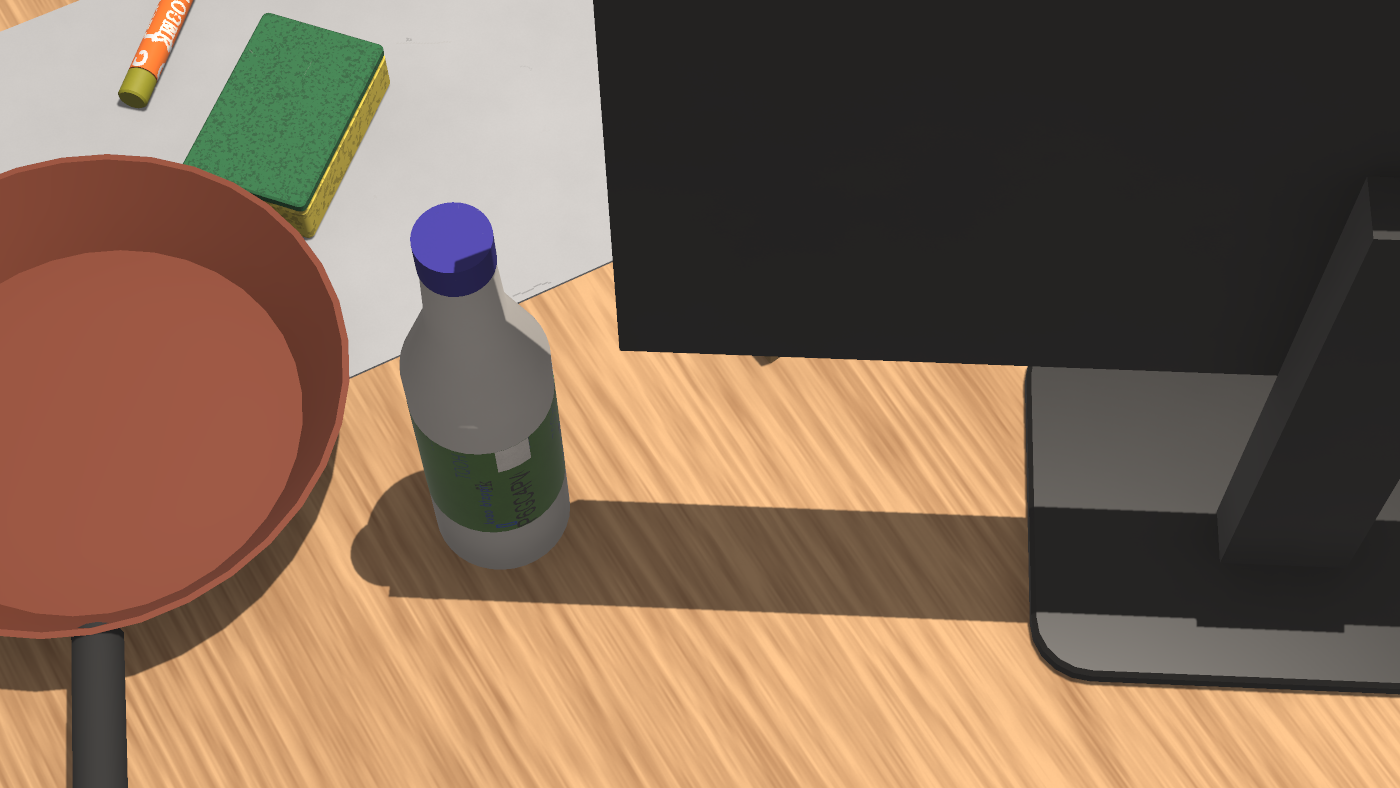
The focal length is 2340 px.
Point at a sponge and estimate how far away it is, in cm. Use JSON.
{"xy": [293, 116], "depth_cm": 110.9}
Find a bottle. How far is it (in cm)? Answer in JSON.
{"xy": [482, 399], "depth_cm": 90.3}
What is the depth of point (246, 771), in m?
0.992
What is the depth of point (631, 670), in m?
1.013
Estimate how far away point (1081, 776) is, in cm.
98.9
